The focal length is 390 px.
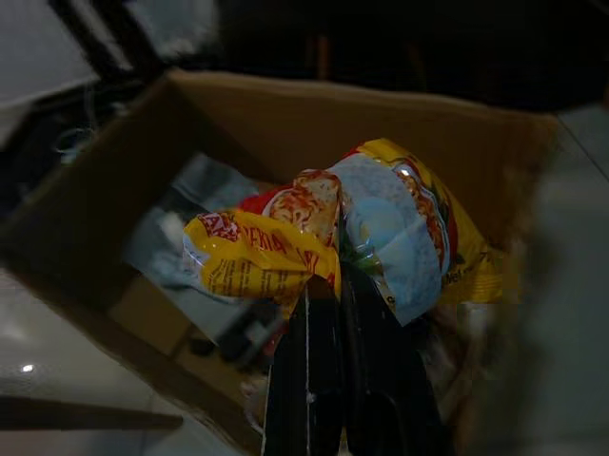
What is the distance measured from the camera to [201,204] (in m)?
0.576

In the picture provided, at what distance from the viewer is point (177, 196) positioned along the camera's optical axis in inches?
22.77

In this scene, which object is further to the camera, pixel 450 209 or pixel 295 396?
pixel 450 209

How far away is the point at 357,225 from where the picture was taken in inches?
4.82

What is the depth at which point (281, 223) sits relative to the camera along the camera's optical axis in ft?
0.405

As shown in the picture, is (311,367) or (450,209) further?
(450,209)

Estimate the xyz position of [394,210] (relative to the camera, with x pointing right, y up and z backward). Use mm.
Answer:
(30, 4, -127)

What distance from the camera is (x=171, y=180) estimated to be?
1.934ft

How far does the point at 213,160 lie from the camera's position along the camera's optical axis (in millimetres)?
628

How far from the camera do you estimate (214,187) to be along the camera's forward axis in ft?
1.938

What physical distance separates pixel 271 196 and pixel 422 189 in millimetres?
52

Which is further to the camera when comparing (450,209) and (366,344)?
(450,209)

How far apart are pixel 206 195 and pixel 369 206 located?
487 millimetres

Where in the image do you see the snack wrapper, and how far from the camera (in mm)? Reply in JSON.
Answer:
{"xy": [330, 235], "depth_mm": 117}

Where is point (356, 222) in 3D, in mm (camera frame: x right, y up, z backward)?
(17, 0, -123)

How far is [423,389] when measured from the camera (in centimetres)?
6.6
